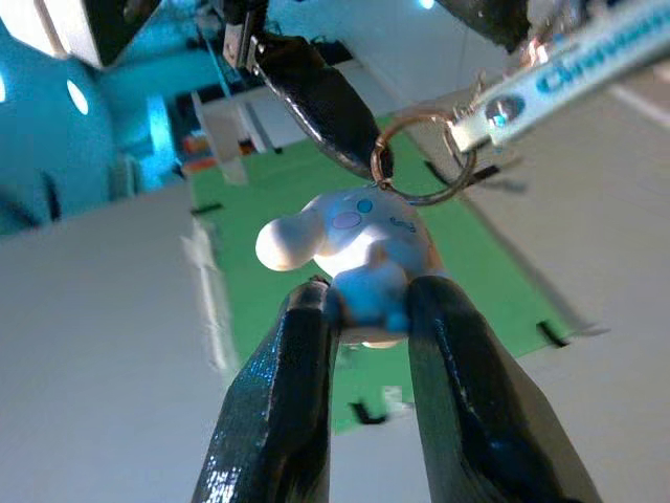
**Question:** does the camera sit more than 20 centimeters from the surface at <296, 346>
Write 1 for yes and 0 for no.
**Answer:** 0

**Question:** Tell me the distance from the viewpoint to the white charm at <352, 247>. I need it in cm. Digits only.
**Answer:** 11.2

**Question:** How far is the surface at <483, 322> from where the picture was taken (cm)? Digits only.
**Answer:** 7.5

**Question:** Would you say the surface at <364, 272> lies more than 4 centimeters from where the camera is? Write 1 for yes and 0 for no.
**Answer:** 1

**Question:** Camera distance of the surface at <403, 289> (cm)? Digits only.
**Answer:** 9.6

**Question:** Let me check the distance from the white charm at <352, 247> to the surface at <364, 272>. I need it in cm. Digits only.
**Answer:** 1.5

